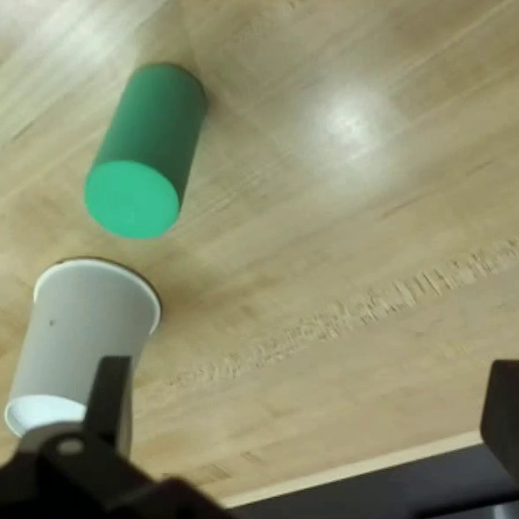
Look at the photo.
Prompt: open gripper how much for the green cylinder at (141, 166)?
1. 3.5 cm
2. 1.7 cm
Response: 1

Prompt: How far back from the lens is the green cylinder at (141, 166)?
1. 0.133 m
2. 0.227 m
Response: 2

